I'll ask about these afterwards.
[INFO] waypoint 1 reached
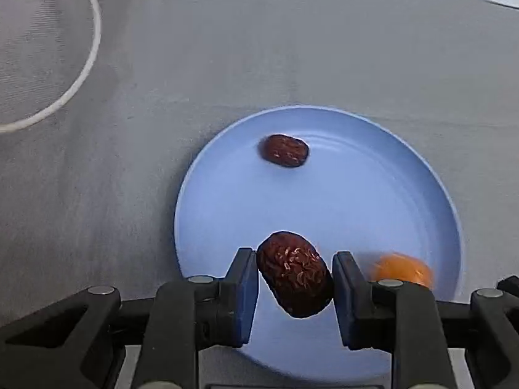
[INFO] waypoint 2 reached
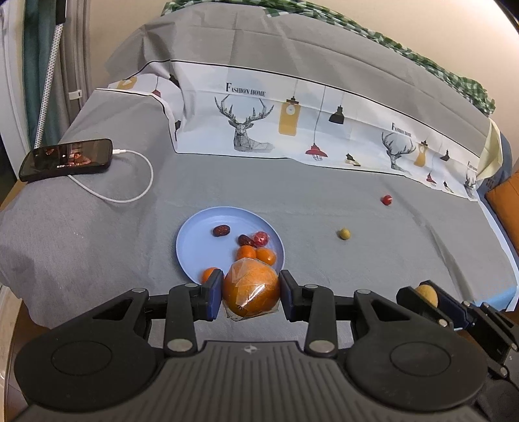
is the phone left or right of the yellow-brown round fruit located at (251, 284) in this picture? left
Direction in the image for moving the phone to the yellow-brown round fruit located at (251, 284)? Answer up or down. down
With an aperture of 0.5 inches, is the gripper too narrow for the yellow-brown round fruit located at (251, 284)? yes
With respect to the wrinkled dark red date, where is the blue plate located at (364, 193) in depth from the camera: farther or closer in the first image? farther
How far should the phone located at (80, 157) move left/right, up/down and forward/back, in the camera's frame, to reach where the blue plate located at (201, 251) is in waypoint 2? 6.5 inches to the right, then 5.9 inches down, then 5.4 inches forward
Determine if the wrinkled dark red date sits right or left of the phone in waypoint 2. right
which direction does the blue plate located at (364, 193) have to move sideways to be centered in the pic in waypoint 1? left
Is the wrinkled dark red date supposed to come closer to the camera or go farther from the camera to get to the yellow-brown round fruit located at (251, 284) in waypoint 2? closer
